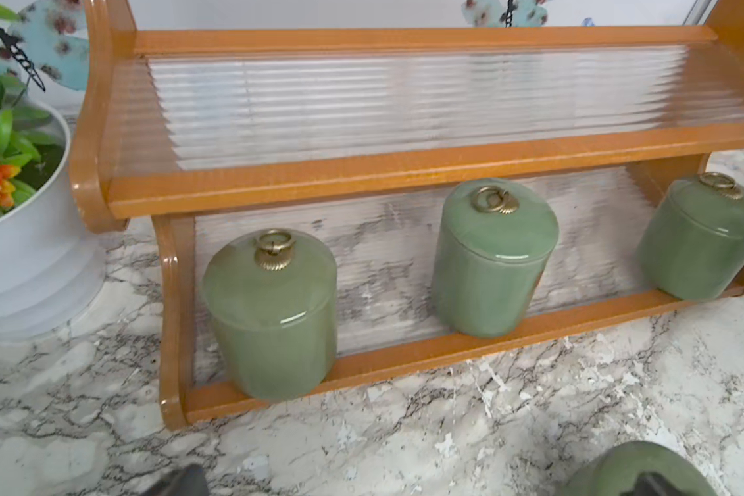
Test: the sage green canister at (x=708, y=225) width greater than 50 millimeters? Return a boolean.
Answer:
True
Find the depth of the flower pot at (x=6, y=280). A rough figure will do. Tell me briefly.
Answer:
Looks like 255 millimeters.
